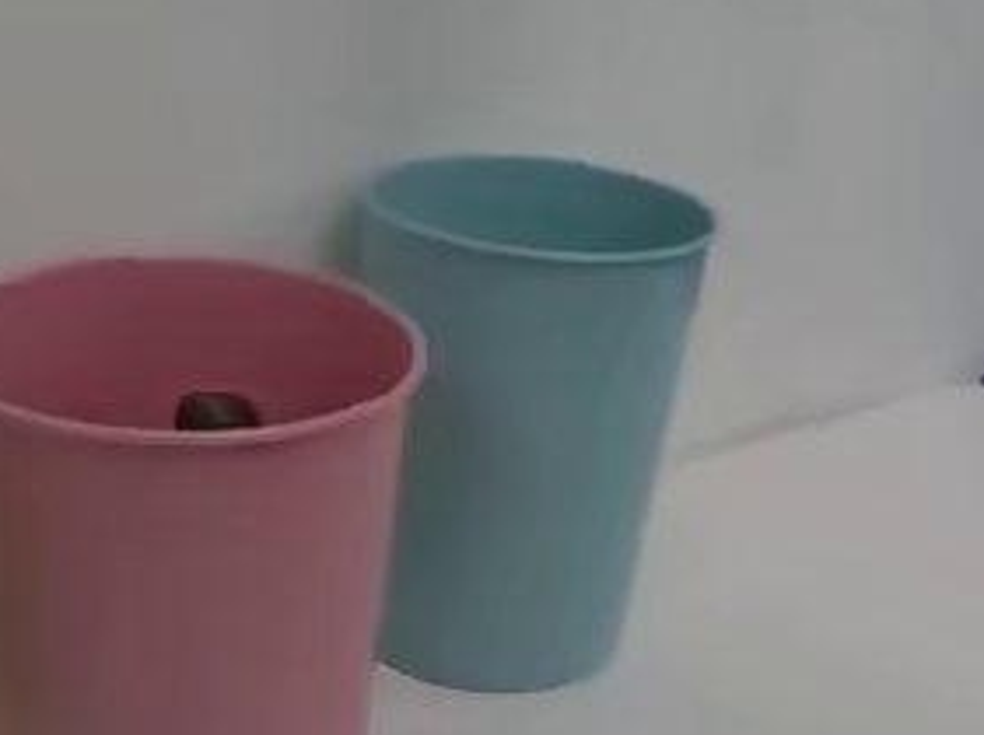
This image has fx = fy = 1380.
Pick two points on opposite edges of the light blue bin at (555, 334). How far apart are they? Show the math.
Actual size ≈ 26.4 cm
Edge pixels: (537, 159), (537, 687)
Size in pixels = 687 - 159 = 528 px
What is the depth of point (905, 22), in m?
0.823
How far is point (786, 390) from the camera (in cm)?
93.1
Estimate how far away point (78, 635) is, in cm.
42.2
